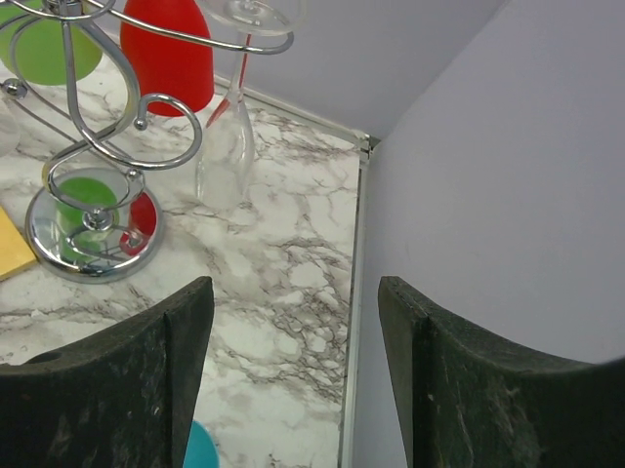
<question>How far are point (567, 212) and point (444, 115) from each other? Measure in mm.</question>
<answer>275 millimetres</answer>
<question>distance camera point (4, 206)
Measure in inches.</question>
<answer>17.1 inches</answer>
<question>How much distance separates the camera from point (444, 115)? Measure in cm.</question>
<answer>55.6 centimetres</answer>
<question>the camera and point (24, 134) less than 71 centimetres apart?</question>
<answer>yes</answer>
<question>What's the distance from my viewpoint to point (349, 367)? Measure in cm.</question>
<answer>53.9 centimetres</answer>
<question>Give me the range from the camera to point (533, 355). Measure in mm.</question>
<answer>73 millimetres</answer>
